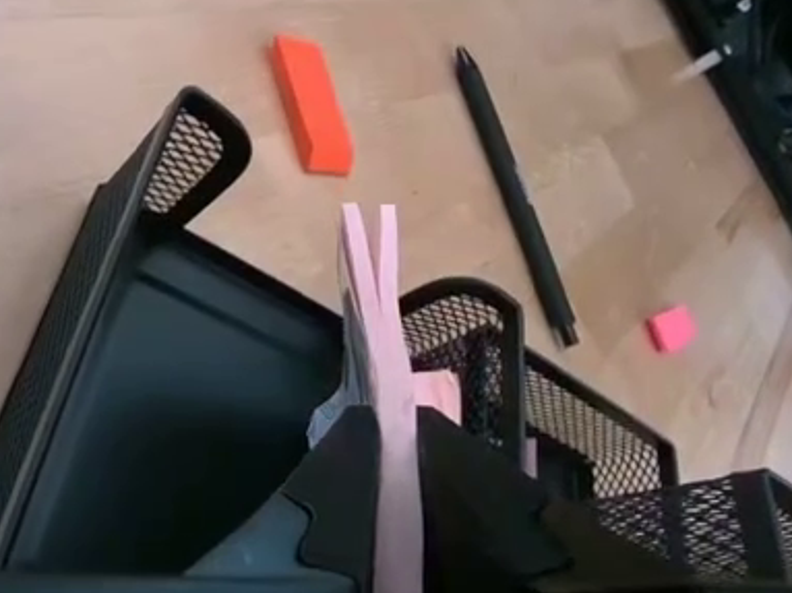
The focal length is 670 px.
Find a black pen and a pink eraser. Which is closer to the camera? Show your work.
Black pen: at (489, 125), depth ≈ 30.1 cm
Pink eraser: at (671, 329), depth ≈ 35.1 cm
Comparison: 30.1 < 35.1
Closer: black pen
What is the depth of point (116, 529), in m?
0.143
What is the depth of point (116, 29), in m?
0.193
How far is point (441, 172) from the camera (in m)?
0.275
